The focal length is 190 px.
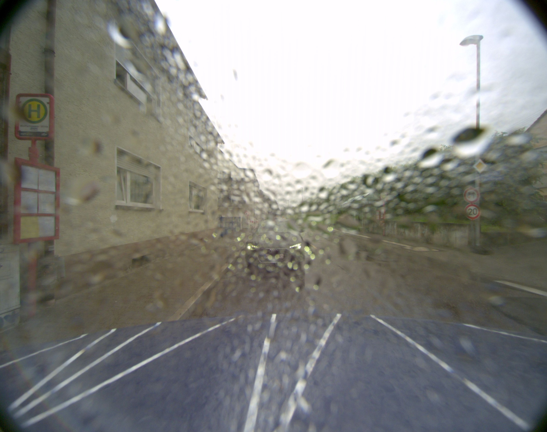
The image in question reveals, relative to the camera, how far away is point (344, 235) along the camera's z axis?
15.7 metres

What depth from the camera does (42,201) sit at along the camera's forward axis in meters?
2.69

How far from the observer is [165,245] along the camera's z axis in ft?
21.4

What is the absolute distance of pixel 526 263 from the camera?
5.97m

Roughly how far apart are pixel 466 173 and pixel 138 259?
13.8 meters

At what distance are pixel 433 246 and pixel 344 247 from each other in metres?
3.99

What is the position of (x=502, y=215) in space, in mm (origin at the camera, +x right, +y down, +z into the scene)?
(9529, -111, 8026)

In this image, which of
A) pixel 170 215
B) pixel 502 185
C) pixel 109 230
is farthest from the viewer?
pixel 502 185

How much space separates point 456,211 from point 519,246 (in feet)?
13.0

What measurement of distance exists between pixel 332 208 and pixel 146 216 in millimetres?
29078

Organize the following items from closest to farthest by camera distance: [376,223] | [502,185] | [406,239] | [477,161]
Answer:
[502,185]
[477,161]
[406,239]
[376,223]

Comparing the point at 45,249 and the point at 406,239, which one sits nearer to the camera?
the point at 45,249

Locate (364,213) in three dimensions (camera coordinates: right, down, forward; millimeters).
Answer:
(8313, -399, 17798)

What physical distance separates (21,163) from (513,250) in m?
13.2

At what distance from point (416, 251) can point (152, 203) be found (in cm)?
1050

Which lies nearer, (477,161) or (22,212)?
(22,212)

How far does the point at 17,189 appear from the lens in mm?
2415

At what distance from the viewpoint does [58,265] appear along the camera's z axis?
3261 mm

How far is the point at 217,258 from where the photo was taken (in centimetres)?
738

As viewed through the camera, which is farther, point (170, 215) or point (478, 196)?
point (478, 196)

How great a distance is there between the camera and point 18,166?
247cm

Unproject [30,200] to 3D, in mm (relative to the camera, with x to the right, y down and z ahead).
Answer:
(-3247, -232, 2553)

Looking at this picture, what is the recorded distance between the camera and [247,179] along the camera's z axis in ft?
94.9
